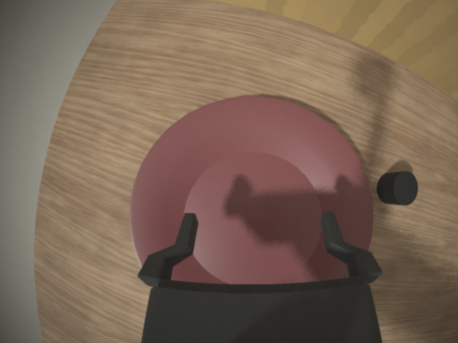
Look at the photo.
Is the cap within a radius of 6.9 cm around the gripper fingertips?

no

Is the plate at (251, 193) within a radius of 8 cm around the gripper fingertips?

yes

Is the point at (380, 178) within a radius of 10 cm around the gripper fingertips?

no

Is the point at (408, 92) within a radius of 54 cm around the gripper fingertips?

yes

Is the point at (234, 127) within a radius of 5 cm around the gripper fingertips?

no

